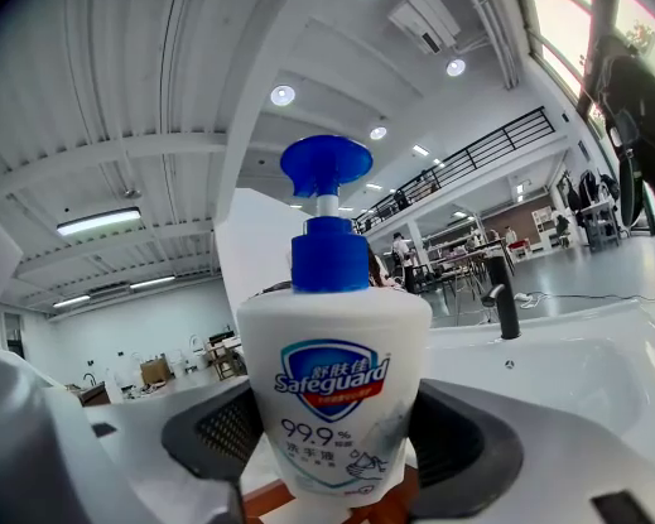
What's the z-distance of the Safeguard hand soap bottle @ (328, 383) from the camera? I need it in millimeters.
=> 52 millimeters
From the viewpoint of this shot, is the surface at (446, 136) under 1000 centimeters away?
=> yes
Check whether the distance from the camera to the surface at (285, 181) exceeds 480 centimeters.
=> yes
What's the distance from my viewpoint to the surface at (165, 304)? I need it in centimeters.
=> 440.2 centimeters
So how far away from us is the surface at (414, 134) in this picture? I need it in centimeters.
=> 560.1 centimeters
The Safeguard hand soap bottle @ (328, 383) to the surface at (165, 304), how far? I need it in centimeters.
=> 638.3 centimeters
